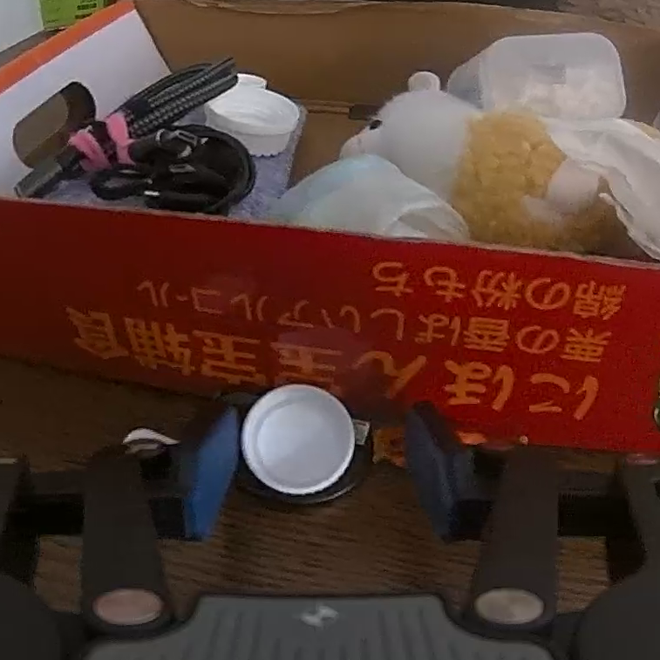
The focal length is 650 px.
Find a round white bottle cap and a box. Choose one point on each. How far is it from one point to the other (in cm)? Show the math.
Round white bottle cap: pixel (298, 431), depth: about 16.5 cm
Box: pixel (583, 351), depth: about 15.1 cm
Difference in the image plane: about 7.4 cm
Depth difference = 16.5 - 15.1 = 1.4 cm
Total distance = sqrt(difference in the image plane^2 + depth difference^2) = sqrt(7.4^2 + 1.4^2) = 7.5 cm
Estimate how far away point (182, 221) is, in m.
0.153
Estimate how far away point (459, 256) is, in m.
0.142
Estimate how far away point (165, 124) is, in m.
0.232
